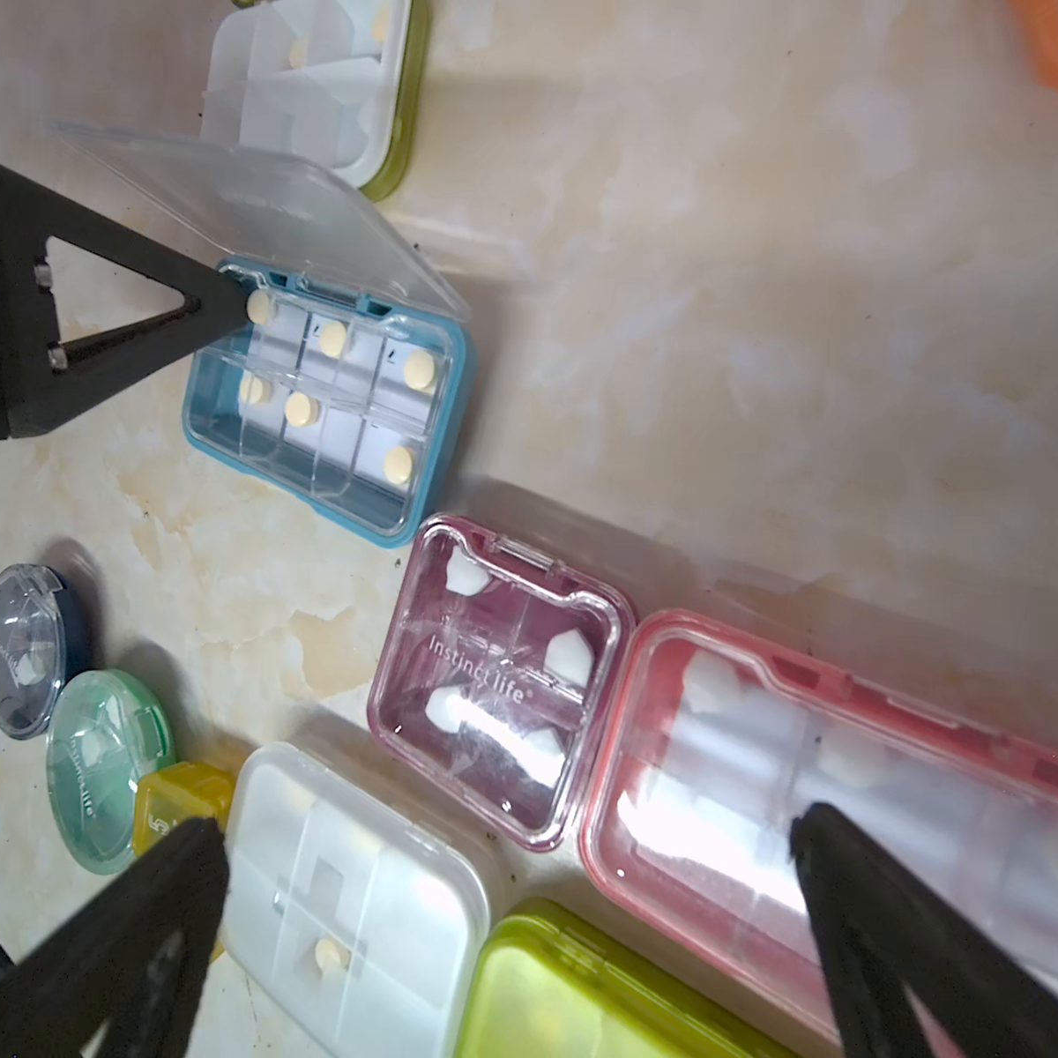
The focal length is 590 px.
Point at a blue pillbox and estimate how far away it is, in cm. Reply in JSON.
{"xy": [324, 411], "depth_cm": 20.2}
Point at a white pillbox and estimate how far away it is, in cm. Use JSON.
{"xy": [363, 881], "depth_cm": 17.8}
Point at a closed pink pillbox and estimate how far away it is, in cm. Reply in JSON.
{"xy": [964, 825], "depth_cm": 12.9}
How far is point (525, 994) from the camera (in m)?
0.153
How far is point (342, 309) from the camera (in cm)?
19.5
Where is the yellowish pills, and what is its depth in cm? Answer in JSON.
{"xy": [333, 339], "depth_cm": 19.8}
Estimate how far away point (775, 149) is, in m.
0.155
